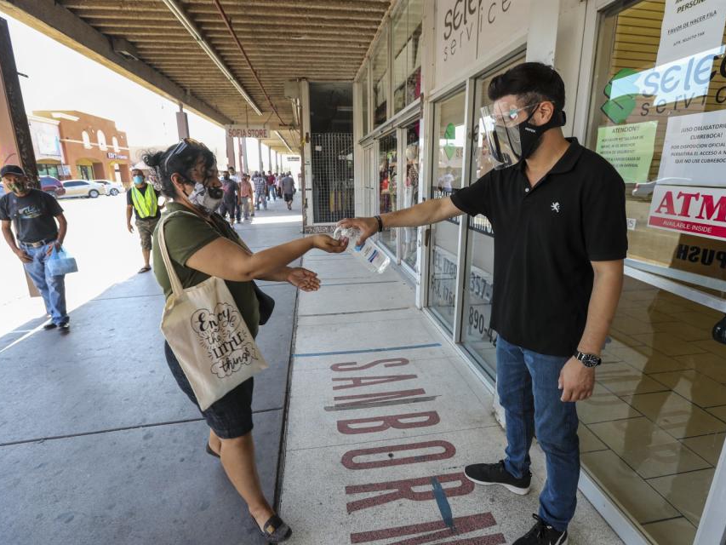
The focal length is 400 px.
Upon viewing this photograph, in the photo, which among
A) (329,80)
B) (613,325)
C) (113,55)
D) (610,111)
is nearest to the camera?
(610,111)

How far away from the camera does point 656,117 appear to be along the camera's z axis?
5.15 ft

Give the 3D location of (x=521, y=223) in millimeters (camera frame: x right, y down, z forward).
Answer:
(610, -188, 1528)

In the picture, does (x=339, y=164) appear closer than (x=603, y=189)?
No

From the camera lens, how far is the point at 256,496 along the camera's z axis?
187 centimetres

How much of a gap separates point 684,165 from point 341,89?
32.7ft

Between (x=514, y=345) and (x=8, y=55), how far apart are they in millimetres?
6673

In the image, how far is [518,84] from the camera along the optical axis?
4.53 feet

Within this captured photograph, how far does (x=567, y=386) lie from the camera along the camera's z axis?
4.56 ft

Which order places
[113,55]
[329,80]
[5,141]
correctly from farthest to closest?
1. [329,80]
2. [113,55]
3. [5,141]

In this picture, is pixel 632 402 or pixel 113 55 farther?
pixel 113 55

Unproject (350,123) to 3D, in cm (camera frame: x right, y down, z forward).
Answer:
(-37, -438, 1185)

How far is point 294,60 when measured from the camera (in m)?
7.82

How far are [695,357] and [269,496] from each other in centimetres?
240

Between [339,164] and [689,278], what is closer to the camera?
[689,278]

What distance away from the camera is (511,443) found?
1996 millimetres

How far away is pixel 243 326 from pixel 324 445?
1.14 meters

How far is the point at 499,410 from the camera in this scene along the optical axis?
2.59 m

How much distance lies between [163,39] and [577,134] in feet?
22.5

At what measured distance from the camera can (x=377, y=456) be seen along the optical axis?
235 centimetres

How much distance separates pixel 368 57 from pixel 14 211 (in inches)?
236

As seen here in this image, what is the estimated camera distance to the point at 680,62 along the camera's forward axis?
146cm

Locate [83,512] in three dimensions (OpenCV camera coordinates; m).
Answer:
(-1.40, 1.20, 2.05)
